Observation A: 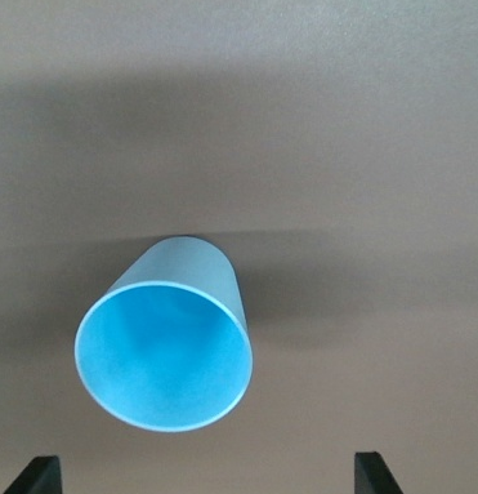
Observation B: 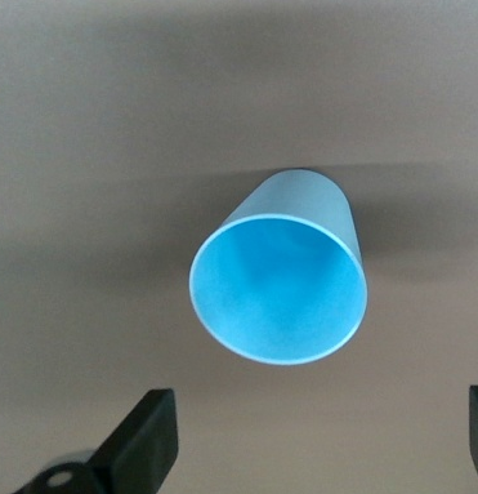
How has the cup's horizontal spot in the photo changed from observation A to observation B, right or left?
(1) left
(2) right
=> 2
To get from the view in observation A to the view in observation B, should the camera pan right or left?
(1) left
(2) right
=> 1
